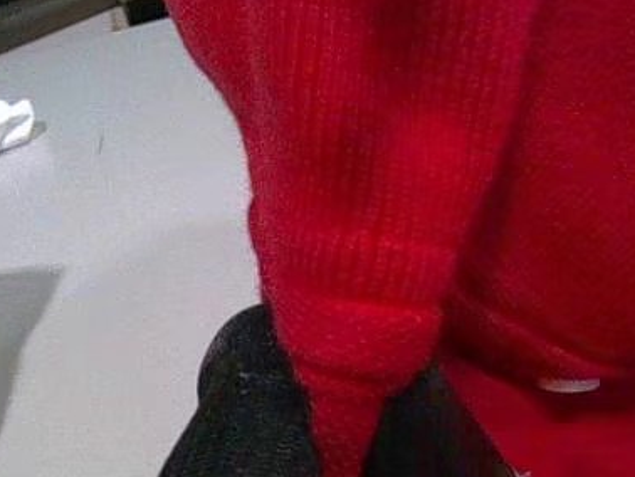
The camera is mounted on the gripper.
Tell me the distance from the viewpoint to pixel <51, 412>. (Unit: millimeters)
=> Estimated at 261 millimeters.
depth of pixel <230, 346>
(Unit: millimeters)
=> Close to 72 millimeters.
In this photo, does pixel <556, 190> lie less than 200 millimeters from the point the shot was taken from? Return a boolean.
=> True
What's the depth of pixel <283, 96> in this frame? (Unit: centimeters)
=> Roughly 6.1 centimeters from the viewpoint.
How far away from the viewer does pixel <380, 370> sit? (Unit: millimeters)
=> Around 61 millimeters.
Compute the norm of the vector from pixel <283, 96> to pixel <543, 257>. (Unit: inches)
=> 1.8 inches
